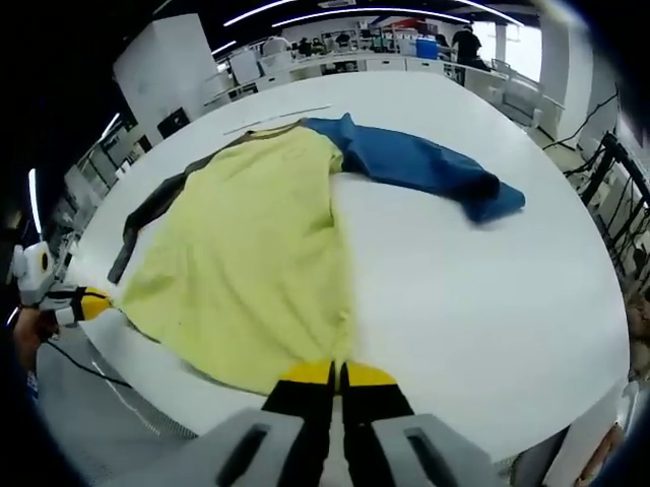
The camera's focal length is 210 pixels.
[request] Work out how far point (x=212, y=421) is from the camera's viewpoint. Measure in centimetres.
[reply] Estimated at 11.3 centimetres.
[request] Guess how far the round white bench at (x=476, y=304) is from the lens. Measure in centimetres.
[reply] 13.0 centimetres or so.
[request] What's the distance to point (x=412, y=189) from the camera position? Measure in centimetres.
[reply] Its depth is about 20.2 centimetres.
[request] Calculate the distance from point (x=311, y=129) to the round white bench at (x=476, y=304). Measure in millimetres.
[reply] I get 347 millimetres.
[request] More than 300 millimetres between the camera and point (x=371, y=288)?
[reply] no
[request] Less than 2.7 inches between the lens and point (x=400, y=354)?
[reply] no
